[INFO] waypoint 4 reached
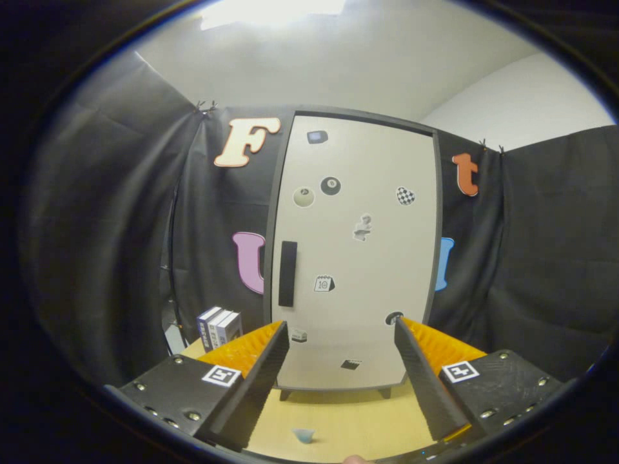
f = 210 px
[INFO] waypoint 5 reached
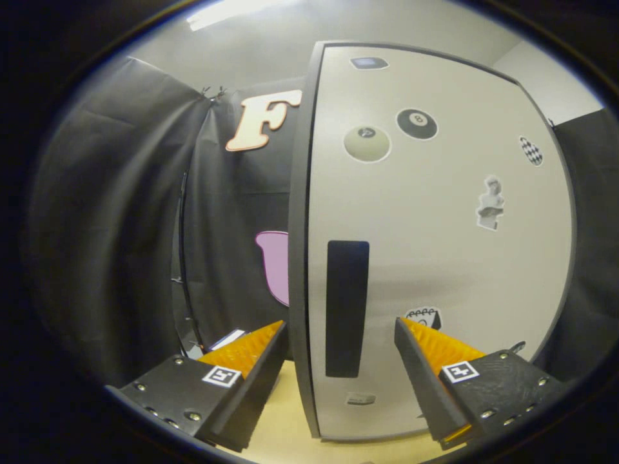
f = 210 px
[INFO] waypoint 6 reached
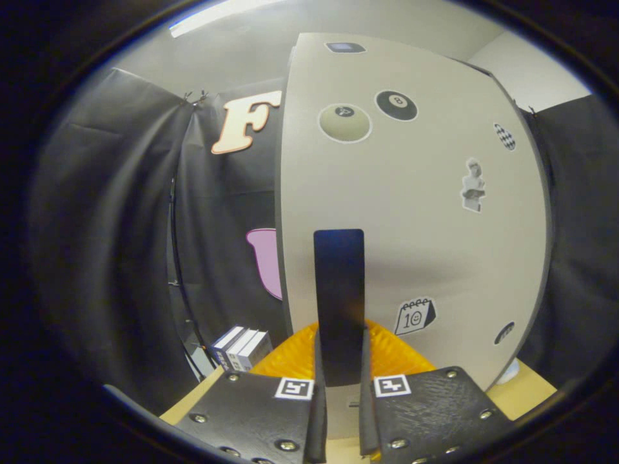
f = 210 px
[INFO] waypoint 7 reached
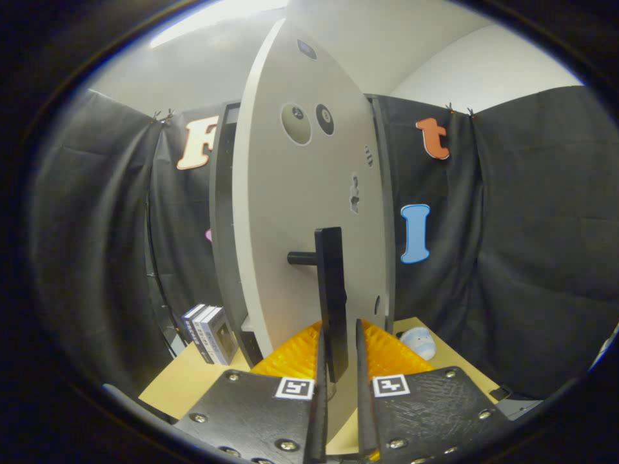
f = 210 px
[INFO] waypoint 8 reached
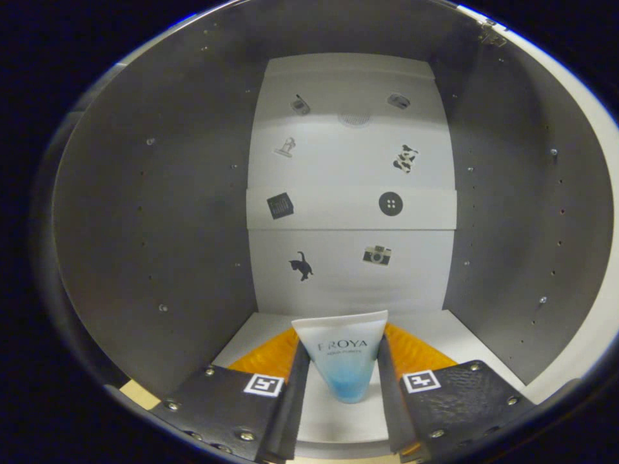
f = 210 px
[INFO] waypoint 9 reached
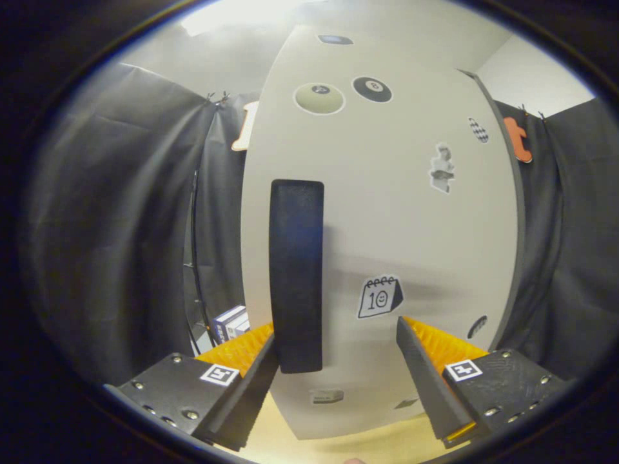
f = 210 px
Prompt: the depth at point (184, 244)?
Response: 82.0 centimetres

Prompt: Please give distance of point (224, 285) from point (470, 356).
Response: 88.9 centimetres

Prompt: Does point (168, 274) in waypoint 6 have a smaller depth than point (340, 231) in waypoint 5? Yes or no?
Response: no

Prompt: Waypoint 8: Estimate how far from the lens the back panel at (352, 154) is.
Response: 31.5 centimetres

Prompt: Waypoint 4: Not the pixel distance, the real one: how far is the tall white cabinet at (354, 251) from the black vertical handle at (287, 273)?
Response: 14.1 centimetres

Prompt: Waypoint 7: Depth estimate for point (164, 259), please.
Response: 83.8 centimetres

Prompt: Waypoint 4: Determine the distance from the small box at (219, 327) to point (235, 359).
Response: 63.6 centimetres

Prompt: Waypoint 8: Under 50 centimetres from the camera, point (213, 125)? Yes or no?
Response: yes

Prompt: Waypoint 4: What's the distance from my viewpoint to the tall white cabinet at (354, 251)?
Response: 41.0 centimetres

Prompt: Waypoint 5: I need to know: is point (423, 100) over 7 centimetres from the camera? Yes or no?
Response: yes

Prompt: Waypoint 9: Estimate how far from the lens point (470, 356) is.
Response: 6.5 centimetres

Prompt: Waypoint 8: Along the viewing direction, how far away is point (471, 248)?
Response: 23.9 centimetres

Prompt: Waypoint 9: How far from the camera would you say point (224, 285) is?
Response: 81.6 centimetres

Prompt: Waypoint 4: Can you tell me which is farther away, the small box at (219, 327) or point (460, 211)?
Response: point (460, 211)

